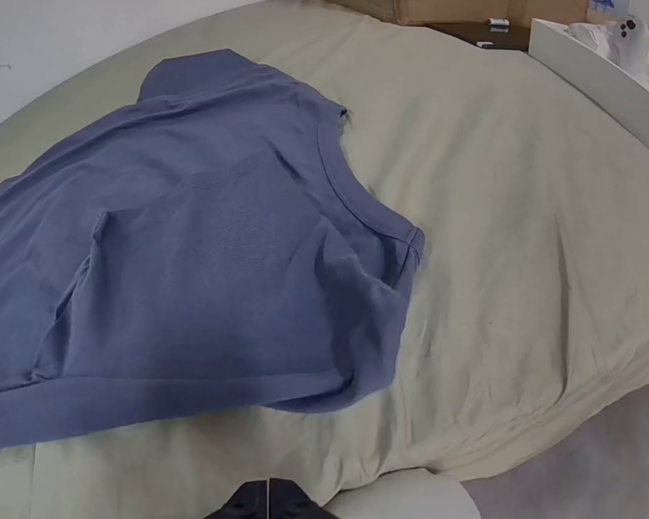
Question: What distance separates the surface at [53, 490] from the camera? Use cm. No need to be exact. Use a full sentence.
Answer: In camera coordinates, the surface at [53, 490] has a depth of 13 centimetres.

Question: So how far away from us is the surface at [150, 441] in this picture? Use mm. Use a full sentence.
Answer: The z-distance from the camera to the surface at [150, 441] is 153 millimetres.

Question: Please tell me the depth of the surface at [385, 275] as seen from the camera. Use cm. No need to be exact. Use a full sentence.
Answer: From the lens, the surface at [385, 275] is about 21 centimetres away.

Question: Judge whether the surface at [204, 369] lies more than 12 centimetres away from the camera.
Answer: Yes

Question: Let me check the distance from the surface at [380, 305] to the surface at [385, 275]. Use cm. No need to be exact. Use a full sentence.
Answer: The real-world distance between the surface at [380, 305] and the surface at [385, 275] is approximately 3 centimetres.

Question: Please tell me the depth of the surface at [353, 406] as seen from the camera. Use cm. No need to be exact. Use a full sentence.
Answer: The surface at [353, 406] has a depth from the camera of 16 centimetres.

